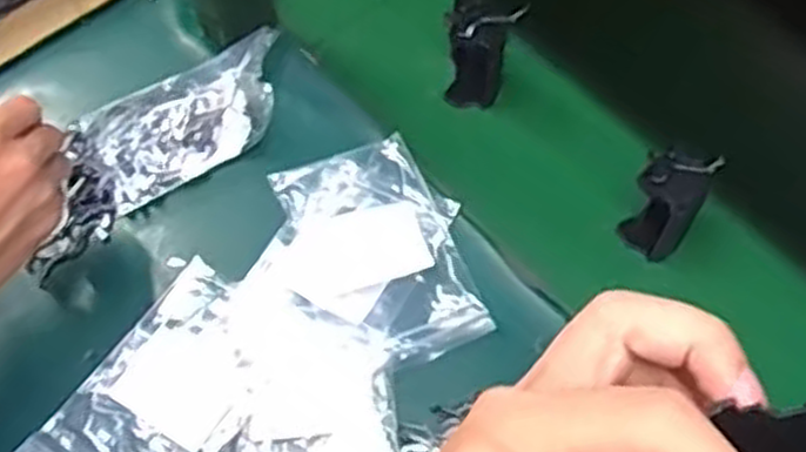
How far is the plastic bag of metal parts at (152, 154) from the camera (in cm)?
62.3
